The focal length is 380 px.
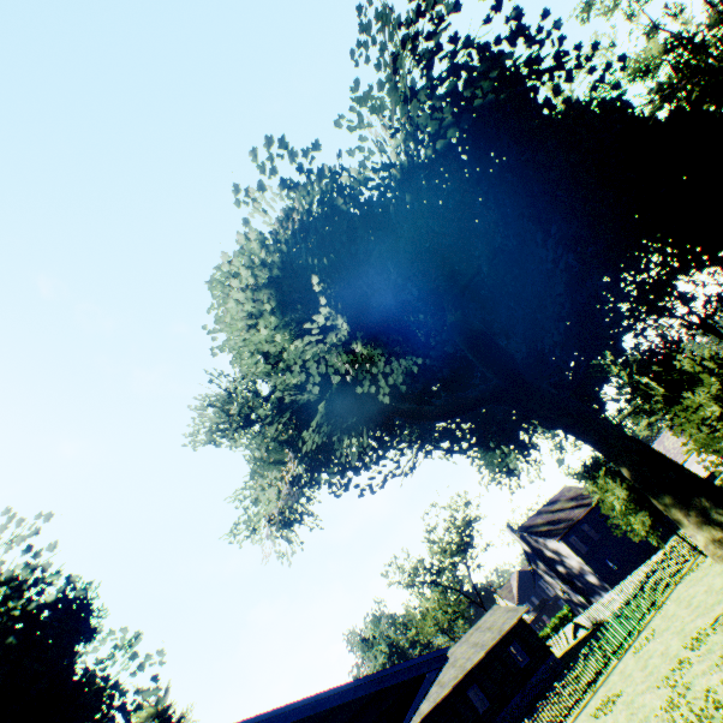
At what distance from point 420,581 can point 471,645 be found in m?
24.2

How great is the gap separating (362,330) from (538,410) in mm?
13497

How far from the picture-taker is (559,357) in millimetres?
21928

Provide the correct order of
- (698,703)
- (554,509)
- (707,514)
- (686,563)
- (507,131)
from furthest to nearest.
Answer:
(554,509), (686,563), (707,514), (507,131), (698,703)

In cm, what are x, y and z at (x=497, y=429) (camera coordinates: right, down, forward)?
(1102, 546, 3117)

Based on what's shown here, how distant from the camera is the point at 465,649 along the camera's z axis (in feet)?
117

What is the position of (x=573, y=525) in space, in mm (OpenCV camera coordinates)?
(25342, 19566, 46196)

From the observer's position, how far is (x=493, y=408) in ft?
100

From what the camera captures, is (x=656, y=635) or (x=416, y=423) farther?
(x=416, y=423)

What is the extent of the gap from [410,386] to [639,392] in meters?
17.3

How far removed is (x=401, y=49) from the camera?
14126 mm

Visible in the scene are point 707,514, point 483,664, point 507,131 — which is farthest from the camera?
point 483,664

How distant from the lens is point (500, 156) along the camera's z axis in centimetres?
1836

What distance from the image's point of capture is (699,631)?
14.7m

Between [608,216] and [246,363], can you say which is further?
[246,363]

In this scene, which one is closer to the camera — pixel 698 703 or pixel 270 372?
pixel 698 703

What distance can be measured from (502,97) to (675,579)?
2916 centimetres

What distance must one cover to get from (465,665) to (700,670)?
25954 mm

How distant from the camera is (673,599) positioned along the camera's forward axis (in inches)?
830

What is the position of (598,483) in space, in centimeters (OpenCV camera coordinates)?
(1507, 772, 2453)

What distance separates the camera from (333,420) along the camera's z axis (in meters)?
19.8

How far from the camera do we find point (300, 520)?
2683 centimetres

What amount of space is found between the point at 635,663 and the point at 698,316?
25274 mm
